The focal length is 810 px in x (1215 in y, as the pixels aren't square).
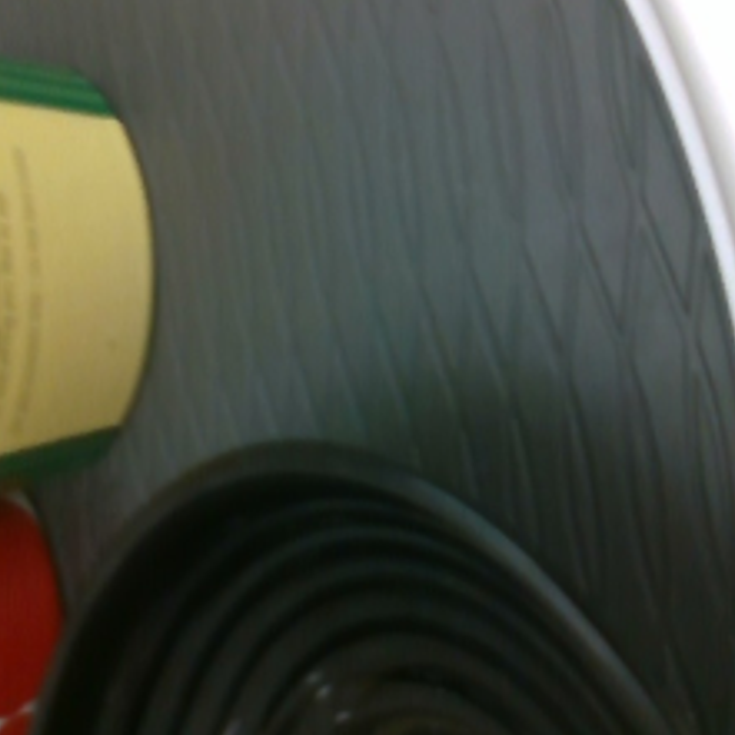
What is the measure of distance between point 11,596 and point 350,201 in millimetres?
103

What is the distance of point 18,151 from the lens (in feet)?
0.520

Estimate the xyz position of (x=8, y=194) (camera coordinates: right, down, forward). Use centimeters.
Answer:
(-6.6, -2.1, 15.4)

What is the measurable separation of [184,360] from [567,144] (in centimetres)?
8.7

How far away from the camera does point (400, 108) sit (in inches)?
5.85

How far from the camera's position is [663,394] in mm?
128

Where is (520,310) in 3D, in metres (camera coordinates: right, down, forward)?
(0.026, -0.006, 0.139)

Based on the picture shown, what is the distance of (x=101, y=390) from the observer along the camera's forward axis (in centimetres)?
17.5

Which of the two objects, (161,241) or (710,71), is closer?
(710,71)

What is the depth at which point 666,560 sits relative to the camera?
5.07 inches

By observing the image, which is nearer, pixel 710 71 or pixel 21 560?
pixel 710 71

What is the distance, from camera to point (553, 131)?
0.135m

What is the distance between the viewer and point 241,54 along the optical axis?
6.52 inches

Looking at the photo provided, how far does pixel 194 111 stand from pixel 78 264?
32 millimetres

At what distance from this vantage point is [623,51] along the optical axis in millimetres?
129

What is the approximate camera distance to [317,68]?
0.157 metres

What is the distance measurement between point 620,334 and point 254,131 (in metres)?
0.077

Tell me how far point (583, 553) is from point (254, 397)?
69mm

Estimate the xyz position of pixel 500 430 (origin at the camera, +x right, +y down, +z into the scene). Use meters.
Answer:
(0.023, 0.007, 0.142)
